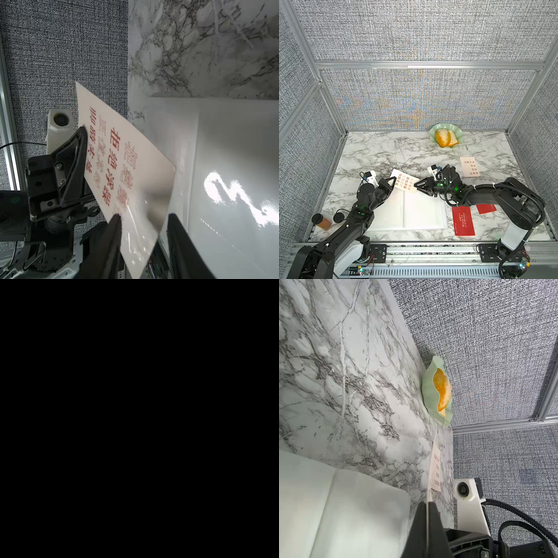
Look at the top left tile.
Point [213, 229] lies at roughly 16.7 centimetres from the camera.
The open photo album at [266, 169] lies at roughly 10.9 centimetres from the camera.
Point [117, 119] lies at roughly 11.3 centimetres from the camera.
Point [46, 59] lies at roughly 51.6 centimetres from the camera.
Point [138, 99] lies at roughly 44.8 centimetres from the camera.
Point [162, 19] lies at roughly 28.9 centimetres from the camera.
